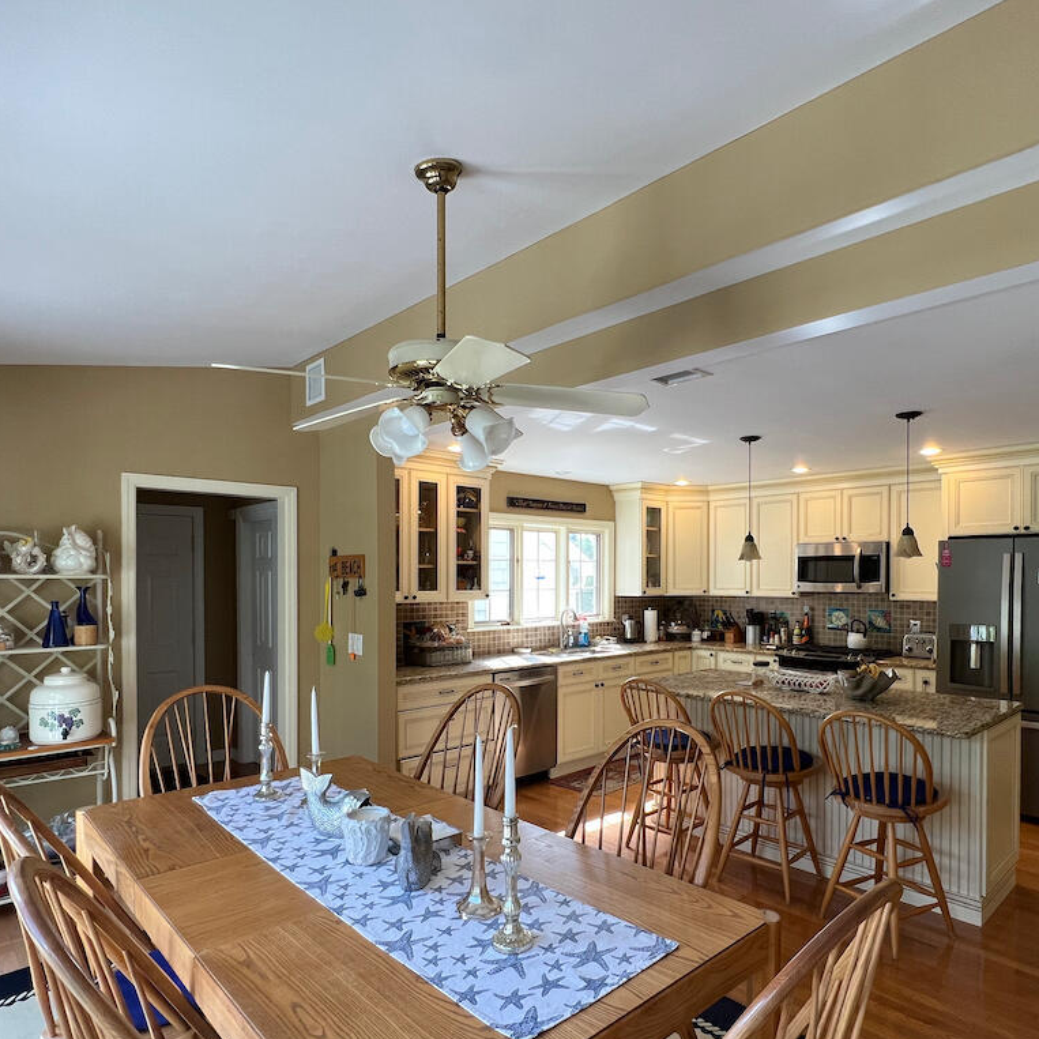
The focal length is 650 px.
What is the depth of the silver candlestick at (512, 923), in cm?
142.2
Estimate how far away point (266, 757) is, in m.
2.316
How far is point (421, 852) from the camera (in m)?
1.662
